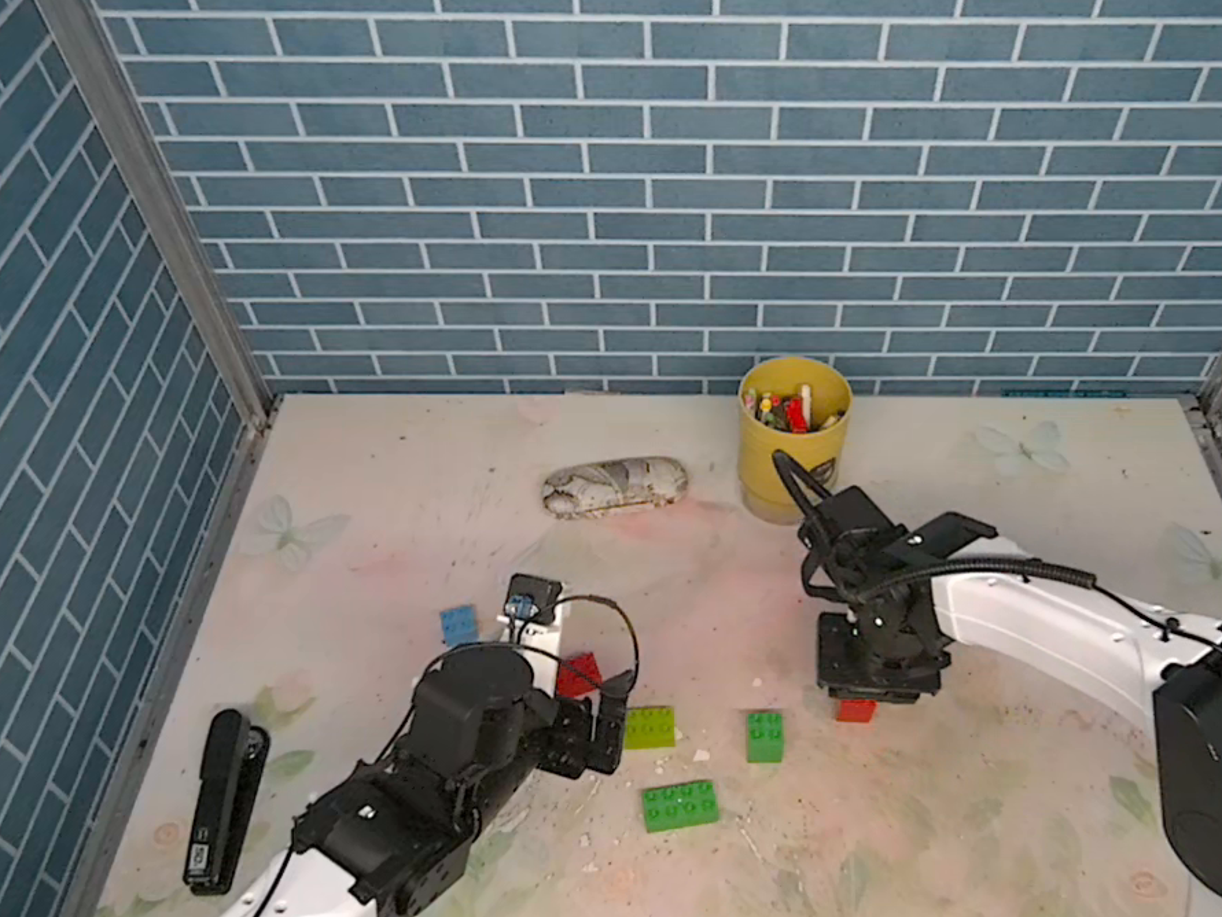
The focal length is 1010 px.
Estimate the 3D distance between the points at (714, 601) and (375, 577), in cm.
36.5
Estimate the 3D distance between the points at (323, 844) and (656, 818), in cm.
38.8
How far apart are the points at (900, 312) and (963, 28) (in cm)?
33.7
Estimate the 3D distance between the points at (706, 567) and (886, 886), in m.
0.37
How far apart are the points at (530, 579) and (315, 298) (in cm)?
61.6
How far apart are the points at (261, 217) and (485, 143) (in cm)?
27.0
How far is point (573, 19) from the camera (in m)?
0.91
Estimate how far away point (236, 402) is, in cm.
123.4
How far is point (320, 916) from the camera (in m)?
0.53
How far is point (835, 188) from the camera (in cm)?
104.7
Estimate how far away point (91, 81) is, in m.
0.93
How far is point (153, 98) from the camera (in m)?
0.97
